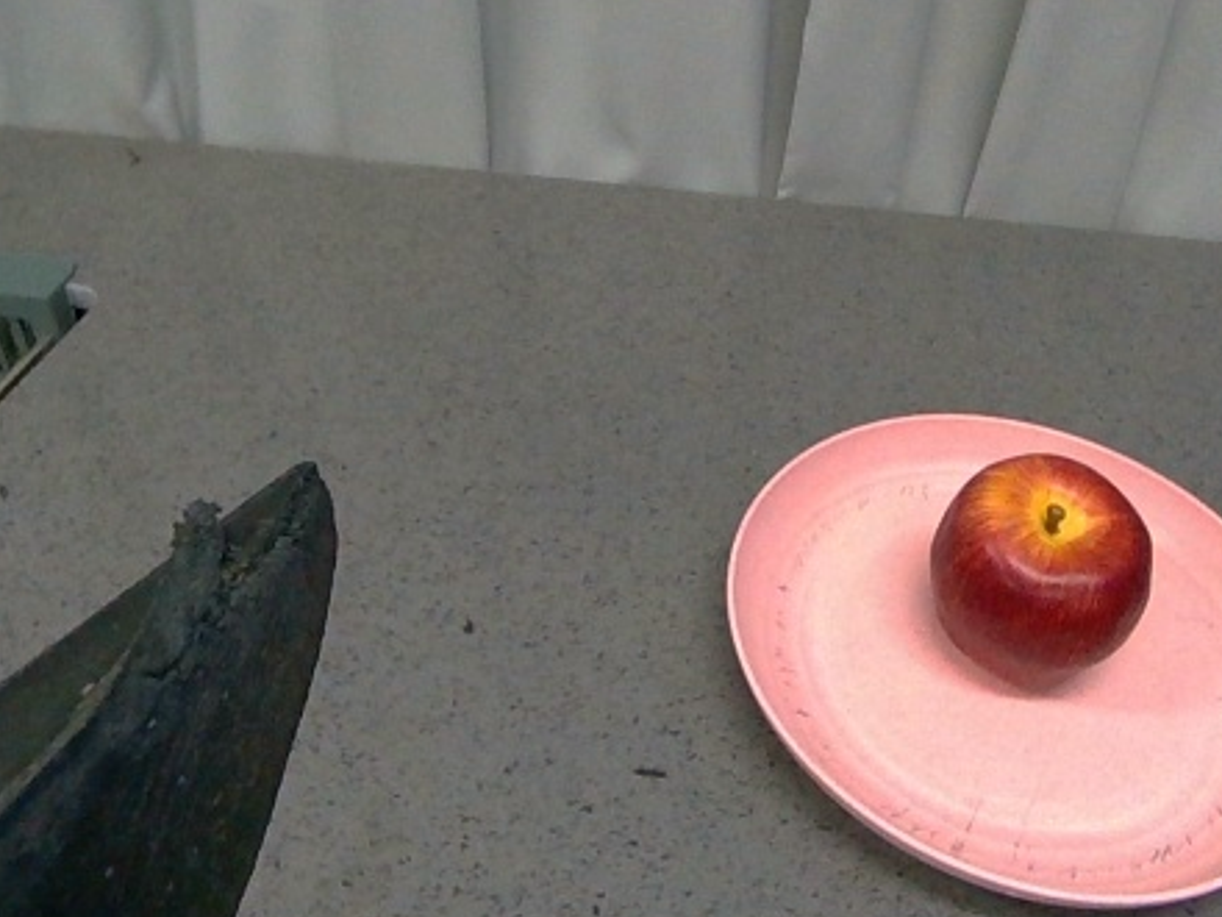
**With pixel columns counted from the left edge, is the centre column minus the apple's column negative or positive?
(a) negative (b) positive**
a

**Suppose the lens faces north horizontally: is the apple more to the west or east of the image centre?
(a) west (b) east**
b

